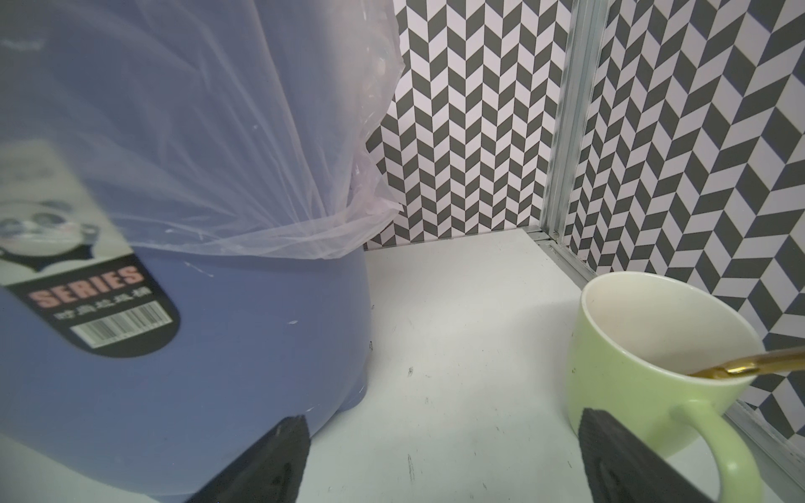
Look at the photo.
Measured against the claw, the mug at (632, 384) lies right.
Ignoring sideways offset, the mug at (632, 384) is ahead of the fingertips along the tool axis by 43 mm.
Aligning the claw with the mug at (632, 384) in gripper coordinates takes 105 mm right and 31 mm down.
